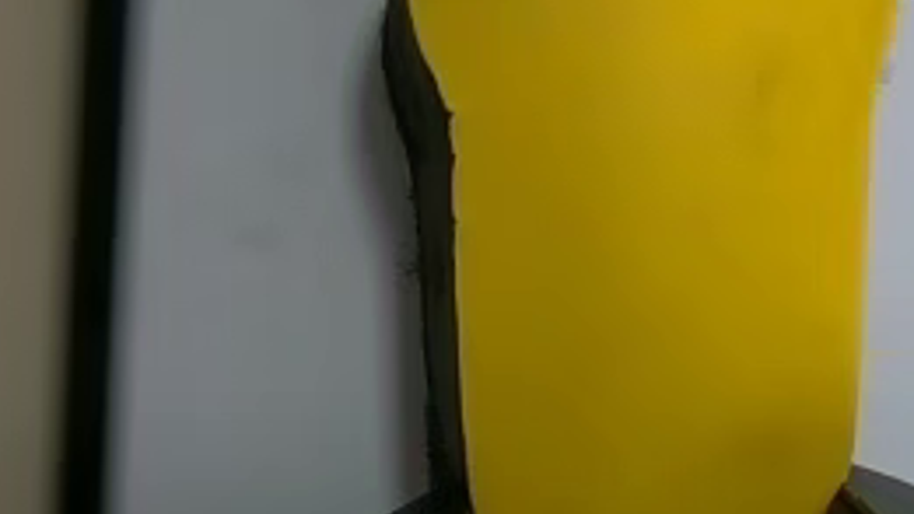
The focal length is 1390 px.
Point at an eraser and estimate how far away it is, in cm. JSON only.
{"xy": [646, 302], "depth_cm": 8.8}
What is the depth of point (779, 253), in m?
0.090
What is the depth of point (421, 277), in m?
0.103
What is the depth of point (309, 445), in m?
0.109
